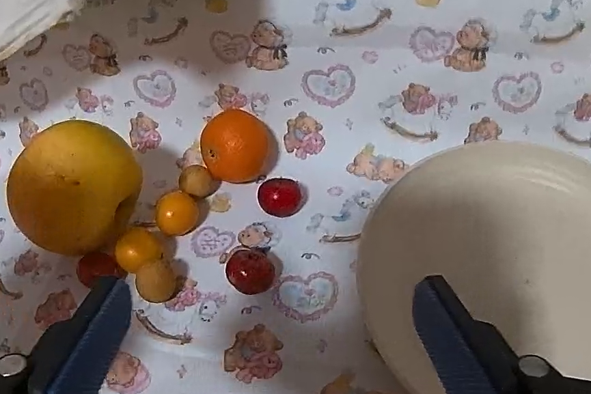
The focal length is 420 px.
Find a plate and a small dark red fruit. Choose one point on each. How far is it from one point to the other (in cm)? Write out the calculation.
Plate: at (547, 248), depth ≈ 20.5 cm
Small dark red fruit: at (278, 196), depth ≈ 25.9 cm
Gap in the image plane ≈ 16.1 cm
Depth gap = 25.9 - 20.5 = 5.4 cm
Straight-line distance = √(gap in the image plane² + depth gap²) = √(16.1² + 5.4²) = 17.0 cm
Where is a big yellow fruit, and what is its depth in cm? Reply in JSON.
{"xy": [73, 184], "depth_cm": 21.7}
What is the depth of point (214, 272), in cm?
24.3
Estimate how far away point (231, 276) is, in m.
0.220
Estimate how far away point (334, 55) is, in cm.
26.6
